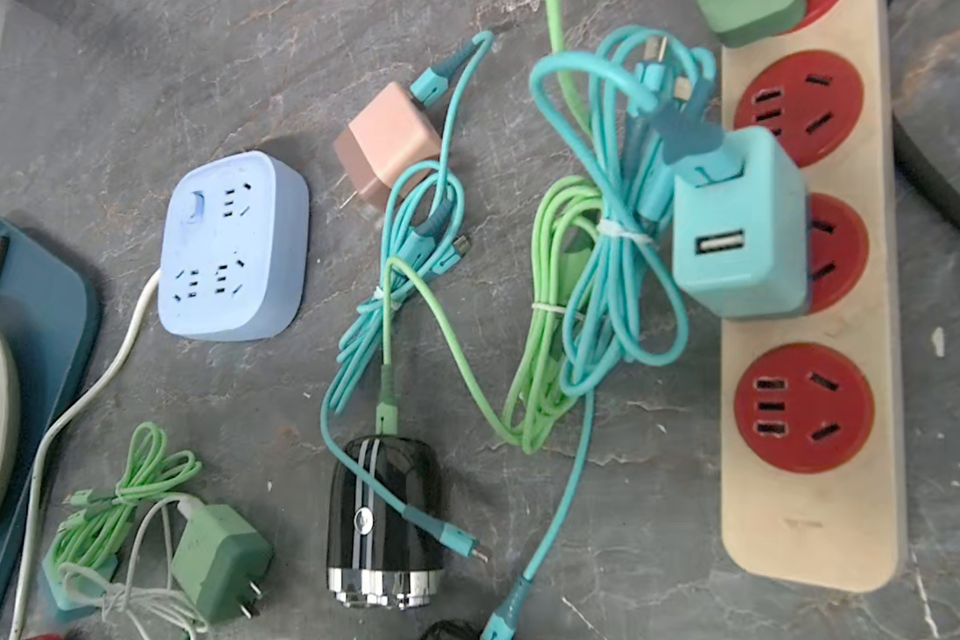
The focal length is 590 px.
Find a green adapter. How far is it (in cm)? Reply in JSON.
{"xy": [222, 555], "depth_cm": 30.4}
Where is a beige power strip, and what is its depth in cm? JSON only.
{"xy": [817, 529], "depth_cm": 17.2}
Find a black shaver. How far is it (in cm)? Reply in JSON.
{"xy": [380, 555], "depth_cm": 24.8}
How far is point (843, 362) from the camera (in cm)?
17.3
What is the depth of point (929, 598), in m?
0.18
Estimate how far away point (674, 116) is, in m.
0.13
